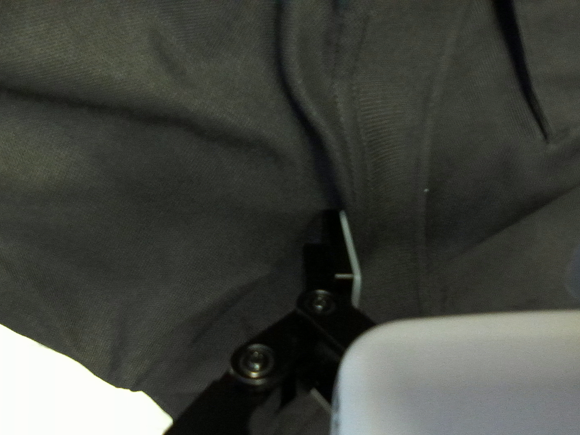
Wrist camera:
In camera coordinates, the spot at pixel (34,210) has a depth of 13cm.
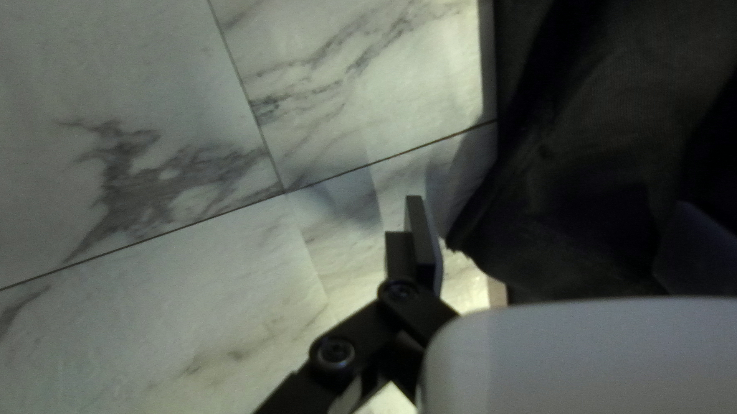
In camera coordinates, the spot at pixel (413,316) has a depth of 9cm.
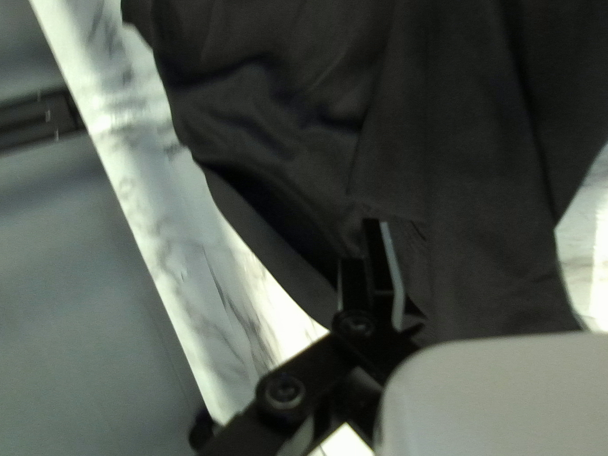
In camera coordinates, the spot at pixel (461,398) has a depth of 7cm.
